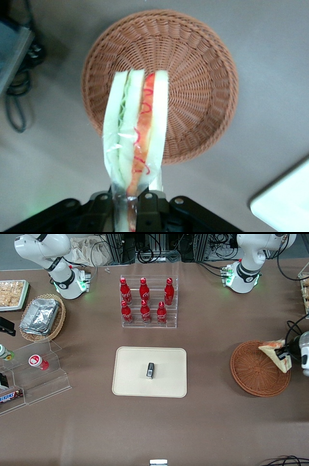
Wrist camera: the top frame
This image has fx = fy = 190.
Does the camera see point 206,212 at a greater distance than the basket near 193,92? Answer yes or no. No.
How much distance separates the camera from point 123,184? Roughly 12.4 cm from the viewpoint.
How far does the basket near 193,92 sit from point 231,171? About 22.8 cm.
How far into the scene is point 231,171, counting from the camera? 45.8 cm from the camera.
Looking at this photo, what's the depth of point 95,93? Somewhere near 37.8 cm.
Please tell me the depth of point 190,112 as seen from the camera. I'd estimate 39.8 cm.
